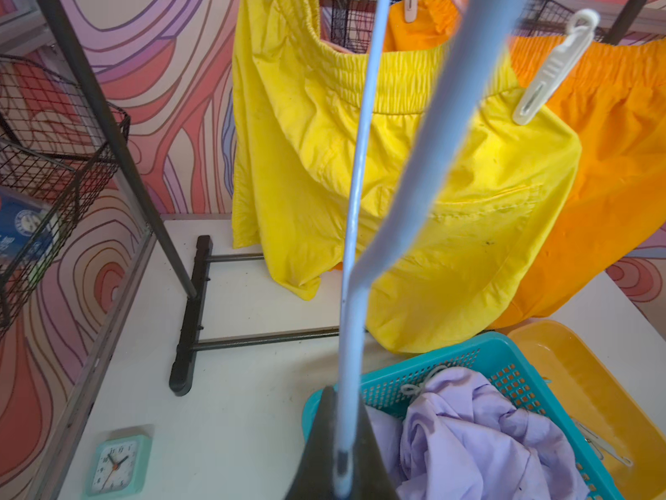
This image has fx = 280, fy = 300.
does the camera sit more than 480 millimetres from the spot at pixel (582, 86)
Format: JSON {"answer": false}
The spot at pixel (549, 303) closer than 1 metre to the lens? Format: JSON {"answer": true}
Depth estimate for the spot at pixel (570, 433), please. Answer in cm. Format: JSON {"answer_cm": 37.6}
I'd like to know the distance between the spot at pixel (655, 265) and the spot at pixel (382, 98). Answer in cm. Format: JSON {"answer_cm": 84.1}
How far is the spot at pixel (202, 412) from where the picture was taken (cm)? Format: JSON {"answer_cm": 44.6}
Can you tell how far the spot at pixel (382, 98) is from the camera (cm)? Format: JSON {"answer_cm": 25.7}
